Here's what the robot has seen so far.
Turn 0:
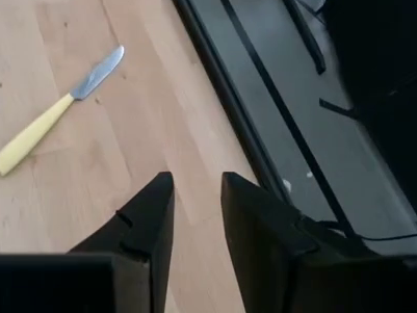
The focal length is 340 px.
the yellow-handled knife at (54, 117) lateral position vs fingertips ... 0.123 m to the left.
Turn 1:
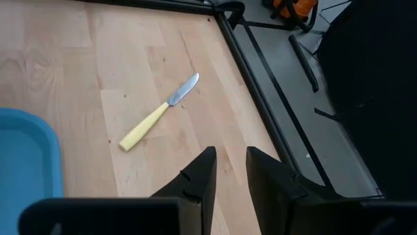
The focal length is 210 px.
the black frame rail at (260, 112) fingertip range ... 0.364 m.
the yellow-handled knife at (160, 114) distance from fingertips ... 0.272 m.
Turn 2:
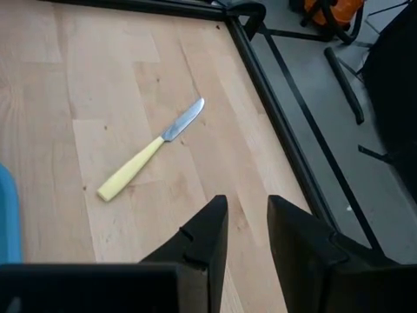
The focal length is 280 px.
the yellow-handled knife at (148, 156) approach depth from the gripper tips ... 0.240 m.
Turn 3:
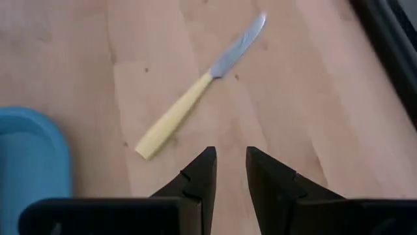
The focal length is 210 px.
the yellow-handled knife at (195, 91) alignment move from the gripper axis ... 0.026 m to the left, then 0.003 m up.
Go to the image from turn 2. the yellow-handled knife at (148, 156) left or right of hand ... Left.
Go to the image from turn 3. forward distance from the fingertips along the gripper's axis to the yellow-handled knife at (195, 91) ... 0.126 m.
